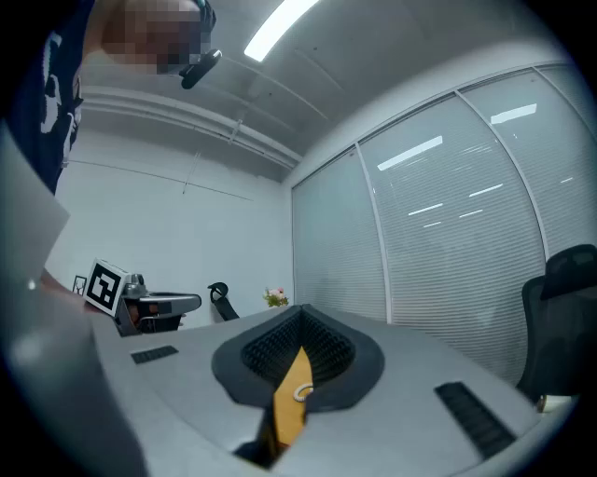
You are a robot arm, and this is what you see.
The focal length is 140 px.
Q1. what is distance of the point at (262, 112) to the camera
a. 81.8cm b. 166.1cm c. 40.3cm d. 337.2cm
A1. b.

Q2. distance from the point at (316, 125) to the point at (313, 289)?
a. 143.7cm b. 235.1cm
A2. b.

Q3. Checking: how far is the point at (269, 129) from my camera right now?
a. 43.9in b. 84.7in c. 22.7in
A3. b.

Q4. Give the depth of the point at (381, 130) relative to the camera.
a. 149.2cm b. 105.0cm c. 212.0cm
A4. b.

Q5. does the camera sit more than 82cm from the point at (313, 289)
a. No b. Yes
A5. b.

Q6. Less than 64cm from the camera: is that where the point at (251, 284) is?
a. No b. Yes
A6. a.

